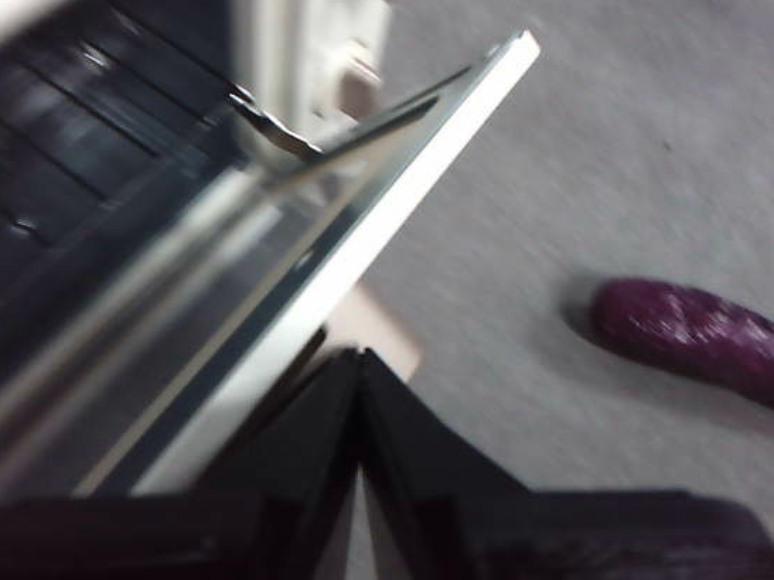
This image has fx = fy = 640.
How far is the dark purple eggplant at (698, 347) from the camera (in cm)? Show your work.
True size: about 3.9 cm
Edge pixels: (689, 376), (716, 297)
Size in the image = sqrt((716 - 689)^2 + (376 - 297)^2) = 83 px
Distance from the camera = focal length * true size / size in the image = 640 * 3.9 / 83 = 30.1 cm
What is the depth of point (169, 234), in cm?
28.6
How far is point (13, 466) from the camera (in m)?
0.234
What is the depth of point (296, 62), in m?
0.242
